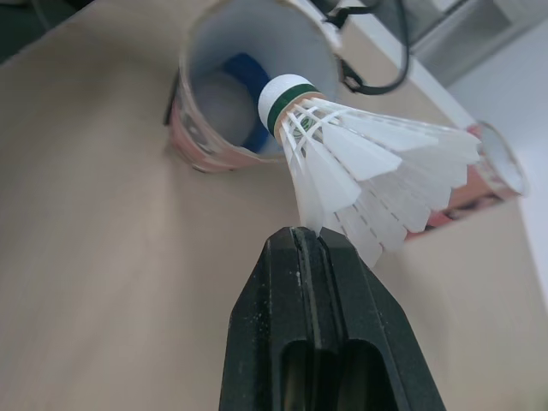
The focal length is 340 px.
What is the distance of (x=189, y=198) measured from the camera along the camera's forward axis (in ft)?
0.835

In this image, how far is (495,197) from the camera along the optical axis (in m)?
0.284

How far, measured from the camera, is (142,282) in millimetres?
209

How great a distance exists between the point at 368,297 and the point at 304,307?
0.49 inches

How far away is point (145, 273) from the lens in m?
0.213

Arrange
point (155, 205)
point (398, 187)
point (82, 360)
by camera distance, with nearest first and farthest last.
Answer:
point (398, 187) → point (82, 360) → point (155, 205)

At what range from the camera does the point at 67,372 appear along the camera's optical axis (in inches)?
6.64

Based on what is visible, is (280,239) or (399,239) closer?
(280,239)

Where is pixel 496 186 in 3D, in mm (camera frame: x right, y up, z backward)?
(178, 15, -268)

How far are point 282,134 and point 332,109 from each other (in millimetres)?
23

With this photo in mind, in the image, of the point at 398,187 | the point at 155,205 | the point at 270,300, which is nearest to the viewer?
the point at 270,300

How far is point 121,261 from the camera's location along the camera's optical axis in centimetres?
20.7

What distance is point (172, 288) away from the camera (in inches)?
8.63

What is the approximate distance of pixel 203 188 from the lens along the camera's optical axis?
26.5 centimetres

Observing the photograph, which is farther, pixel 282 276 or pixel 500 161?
pixel 500 161

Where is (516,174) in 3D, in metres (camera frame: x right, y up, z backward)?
(0.206, 0.026, -0.284)

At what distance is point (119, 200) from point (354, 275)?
19.9 centimetres

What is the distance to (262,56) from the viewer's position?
0.208 metres

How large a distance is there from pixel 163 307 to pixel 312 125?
15.6 centimetres

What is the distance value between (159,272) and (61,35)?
0.203 m

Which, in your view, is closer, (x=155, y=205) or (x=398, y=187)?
(x=398, y=187)

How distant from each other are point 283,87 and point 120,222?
14.6 centimetres

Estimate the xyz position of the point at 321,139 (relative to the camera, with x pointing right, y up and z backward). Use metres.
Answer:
(0.015, 0.022, -0.114)
